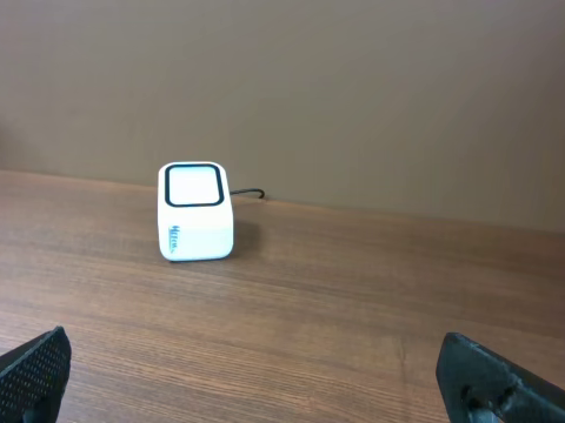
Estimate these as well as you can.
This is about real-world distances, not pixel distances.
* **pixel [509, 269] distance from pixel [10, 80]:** 81.5 cm.
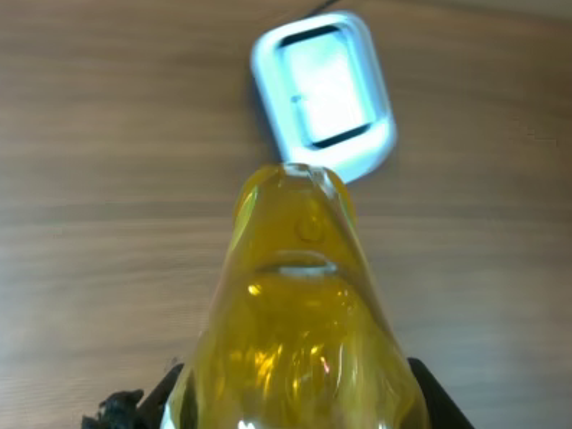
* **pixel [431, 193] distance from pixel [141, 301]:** 27.2 cm.
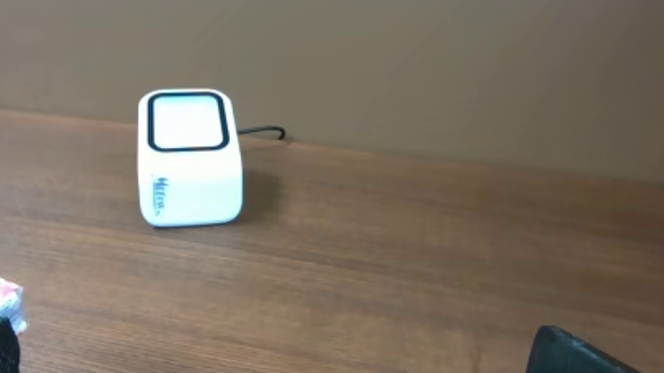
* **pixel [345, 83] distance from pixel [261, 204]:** 18.5 cm.
